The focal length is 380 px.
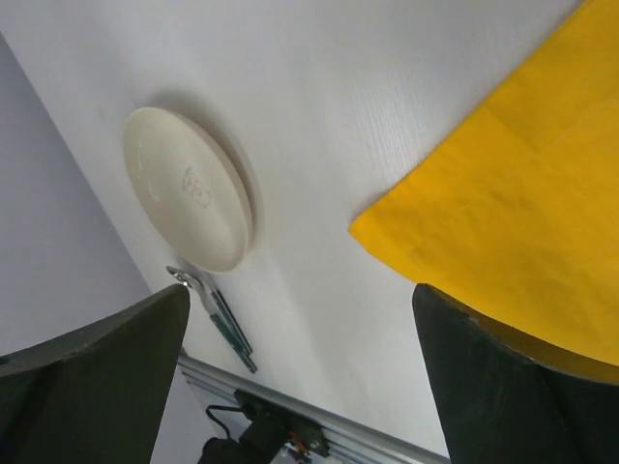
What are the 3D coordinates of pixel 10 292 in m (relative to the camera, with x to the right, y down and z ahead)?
(-0.484, 0.092, 0.606)

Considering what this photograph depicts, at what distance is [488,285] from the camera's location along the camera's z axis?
264 mm

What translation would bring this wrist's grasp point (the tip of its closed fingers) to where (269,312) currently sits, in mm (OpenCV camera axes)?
(-47, 78, 332)

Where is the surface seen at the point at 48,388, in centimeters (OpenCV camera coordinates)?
(-4.7, 2.7, 6.7)

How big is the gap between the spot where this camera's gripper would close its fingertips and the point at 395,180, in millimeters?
153

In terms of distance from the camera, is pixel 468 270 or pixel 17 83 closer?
pixel 468 270

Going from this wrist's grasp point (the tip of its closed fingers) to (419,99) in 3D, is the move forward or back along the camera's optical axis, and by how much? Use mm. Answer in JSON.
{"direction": "forward", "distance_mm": 85}

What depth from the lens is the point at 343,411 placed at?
49.9cm

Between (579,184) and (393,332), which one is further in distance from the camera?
(393,332)

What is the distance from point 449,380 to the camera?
113mm

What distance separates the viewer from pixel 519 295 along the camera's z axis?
256mm

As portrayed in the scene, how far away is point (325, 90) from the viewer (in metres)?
0.27

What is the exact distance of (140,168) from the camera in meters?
0.46

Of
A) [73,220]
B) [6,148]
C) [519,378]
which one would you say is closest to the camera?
[519,378]

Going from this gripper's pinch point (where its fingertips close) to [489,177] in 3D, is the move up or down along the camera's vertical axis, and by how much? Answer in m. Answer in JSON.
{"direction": "up", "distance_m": 0.055}

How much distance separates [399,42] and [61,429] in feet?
0.78

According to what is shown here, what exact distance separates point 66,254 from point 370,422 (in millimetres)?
578

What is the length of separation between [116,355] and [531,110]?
0.22 metres

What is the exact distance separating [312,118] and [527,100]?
14.6cm

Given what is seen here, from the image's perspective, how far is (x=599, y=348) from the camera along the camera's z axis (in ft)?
0.80

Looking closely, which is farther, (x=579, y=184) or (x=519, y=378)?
(x=579, y=184)

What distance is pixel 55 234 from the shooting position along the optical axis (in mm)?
651

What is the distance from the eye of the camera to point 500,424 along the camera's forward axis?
8.4 centimetres

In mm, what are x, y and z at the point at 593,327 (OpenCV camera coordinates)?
(180, 58, 238)

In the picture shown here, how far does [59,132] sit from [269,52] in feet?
1.79

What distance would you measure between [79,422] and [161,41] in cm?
36.0

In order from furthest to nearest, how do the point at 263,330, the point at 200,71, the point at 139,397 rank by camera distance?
the point at 263,330, the point at 200,71, the point at 139,397
